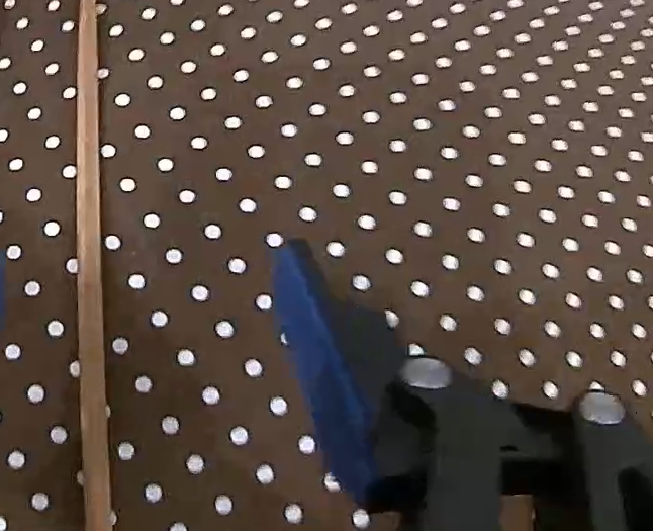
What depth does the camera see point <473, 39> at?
The depth is 19.5 centimetres.
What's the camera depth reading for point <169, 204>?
The depth is 15.5 centimetres.
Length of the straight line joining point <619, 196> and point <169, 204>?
I get 13.7 centimetres.
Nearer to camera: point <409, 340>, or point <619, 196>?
Point <409, 340> is in front.
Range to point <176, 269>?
Close to 15.0 centimetres.
